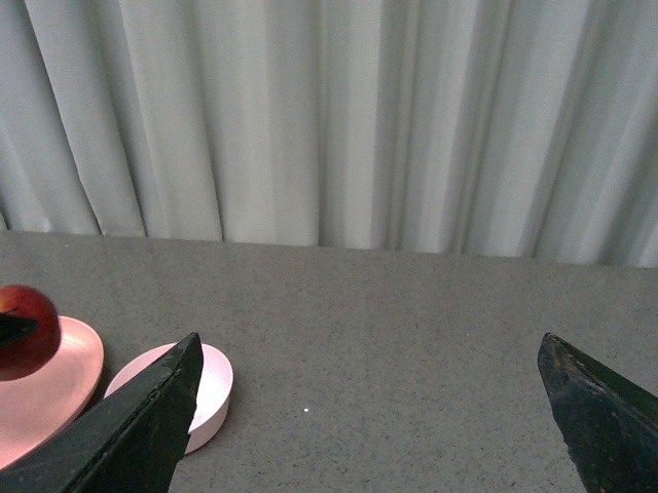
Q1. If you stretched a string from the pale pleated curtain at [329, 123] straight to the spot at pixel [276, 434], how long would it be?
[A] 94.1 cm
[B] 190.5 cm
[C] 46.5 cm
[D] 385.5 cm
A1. C

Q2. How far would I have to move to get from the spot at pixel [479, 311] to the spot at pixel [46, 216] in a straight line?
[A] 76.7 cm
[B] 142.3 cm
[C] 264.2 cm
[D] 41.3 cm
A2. A

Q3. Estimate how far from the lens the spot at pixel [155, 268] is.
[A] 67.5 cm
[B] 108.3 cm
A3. A

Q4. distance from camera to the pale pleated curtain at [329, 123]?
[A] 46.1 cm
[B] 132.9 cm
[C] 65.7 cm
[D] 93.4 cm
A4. C

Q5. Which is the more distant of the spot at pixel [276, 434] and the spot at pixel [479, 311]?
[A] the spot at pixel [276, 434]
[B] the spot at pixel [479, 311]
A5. B

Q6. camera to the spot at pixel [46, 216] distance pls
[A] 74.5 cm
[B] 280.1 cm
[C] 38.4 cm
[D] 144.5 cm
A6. A

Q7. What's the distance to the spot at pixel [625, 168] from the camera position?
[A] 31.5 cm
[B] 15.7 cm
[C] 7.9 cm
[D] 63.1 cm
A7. D

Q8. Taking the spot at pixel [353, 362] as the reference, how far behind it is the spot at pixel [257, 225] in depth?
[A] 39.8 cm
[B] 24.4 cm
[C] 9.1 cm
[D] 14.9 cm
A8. B

